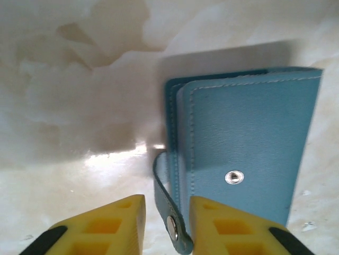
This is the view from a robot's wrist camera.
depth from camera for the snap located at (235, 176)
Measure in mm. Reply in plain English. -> The snap located at (235, 176) is at a depth of 110 millimetres.
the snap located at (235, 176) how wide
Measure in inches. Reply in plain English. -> Measured across, the snap located at (235, 176) comes to 0.4 inches.
